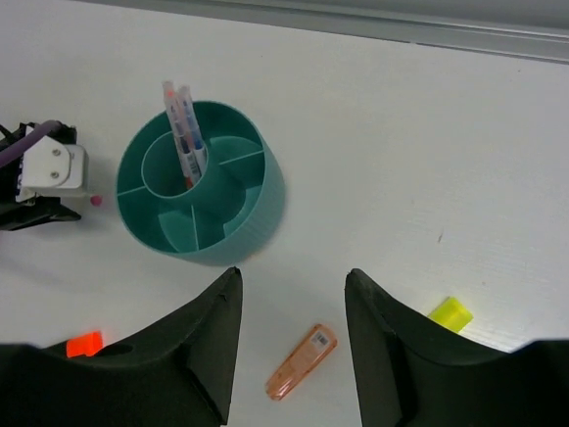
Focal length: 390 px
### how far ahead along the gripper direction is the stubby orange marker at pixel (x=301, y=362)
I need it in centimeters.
Approximately 6cm

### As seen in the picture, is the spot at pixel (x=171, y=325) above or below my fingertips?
Below

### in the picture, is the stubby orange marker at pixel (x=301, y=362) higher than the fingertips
No

